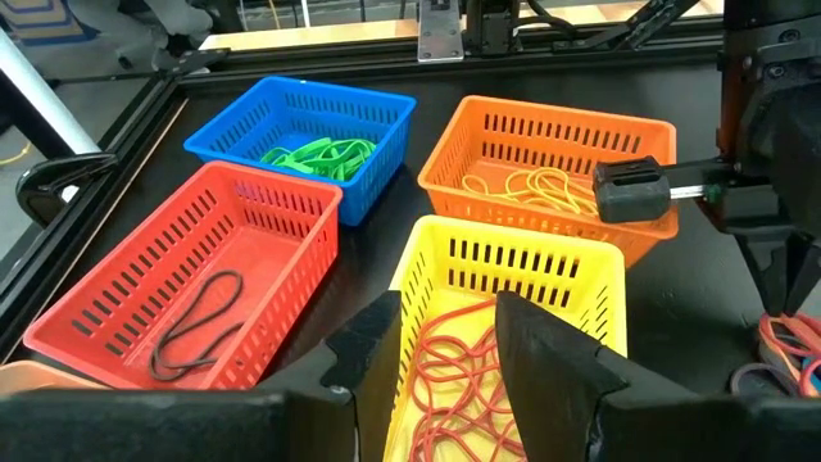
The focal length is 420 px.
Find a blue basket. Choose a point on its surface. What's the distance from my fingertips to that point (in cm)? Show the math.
Where the fingertips would meet: at (453, 307), depth ~ 11.0 cm
Blue basket: at (308, 135), depth ~ 39.7 cm
Ahead = object depth - fingertip depth = 39.7 - 11.0 = 28.7 cm
Right of the fingertips ~ -11.1 cm
Down from the fingertips ~ -11.5 cm
Straight-line distance = sqrt(ahead**2 + right**2 + down**2) = sqrt(28.7**2 + (-11.1)**2 + (-11.5)**2) = 32.9 cm
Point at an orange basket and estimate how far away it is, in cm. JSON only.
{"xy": [552, 162], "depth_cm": 33.0}
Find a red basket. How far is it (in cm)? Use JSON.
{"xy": [180, 282], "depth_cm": 28.7}
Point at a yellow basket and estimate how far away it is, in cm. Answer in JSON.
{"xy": [539, 266], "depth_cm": 23.9}
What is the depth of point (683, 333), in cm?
24.4
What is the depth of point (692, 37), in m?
0.454
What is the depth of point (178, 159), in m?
0.405
